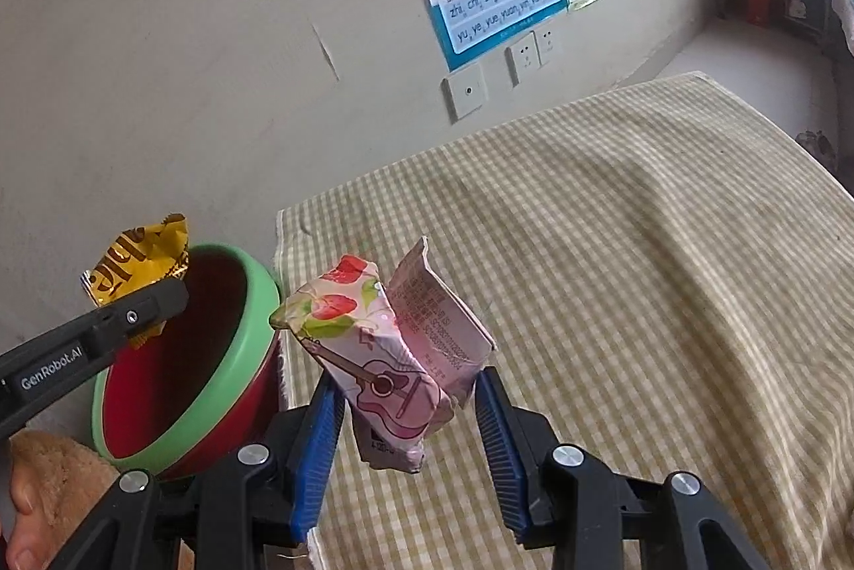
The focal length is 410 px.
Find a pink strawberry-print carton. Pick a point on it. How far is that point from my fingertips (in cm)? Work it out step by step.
Where the fingertips would meet: pixel (411, 392), depth ≈ 12.9 cm
Pink strawberry-print carton: pixel (401, 378), depth ≈ 10.8 cm
Forward = object depth - fingertip depth = 10.8 - 12.9 = -2.1 cm
Right of the fingertips ≈ -0.3 cm
Down from the fingertips ≈ -1.0 cm
Distance = sqrt(forward^2 + right^2 + down^2) = sqrt((-2.1)^2 + (-0.3)^2 + (-1.0)^2) = 2.3 cm
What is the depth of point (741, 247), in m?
0.23
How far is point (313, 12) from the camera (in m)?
0.45
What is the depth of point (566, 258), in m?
0.28
